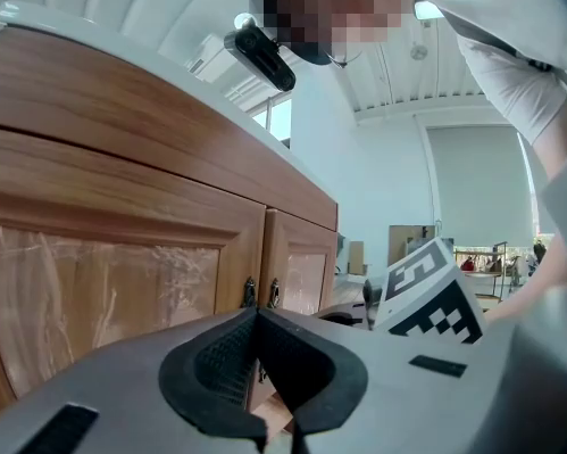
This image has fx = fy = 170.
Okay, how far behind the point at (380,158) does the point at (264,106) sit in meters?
2.20 m
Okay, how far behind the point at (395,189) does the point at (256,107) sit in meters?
2.57 m
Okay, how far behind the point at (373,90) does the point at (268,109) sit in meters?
2.40 m
